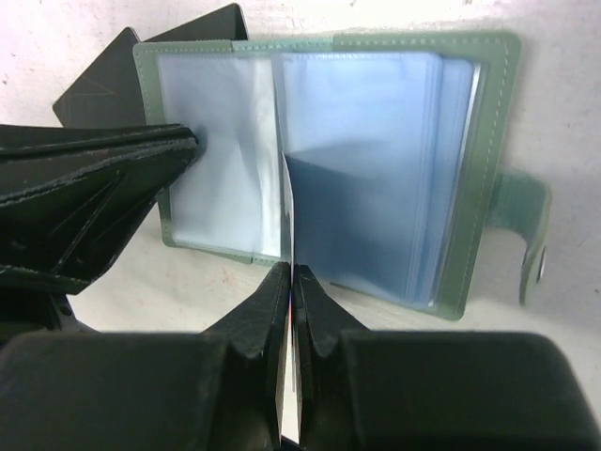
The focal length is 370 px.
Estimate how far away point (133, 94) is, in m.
0.189
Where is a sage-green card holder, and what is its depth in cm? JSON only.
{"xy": [372, 132], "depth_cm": 13.6}
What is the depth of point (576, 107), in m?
0.109
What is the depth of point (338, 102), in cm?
13.9
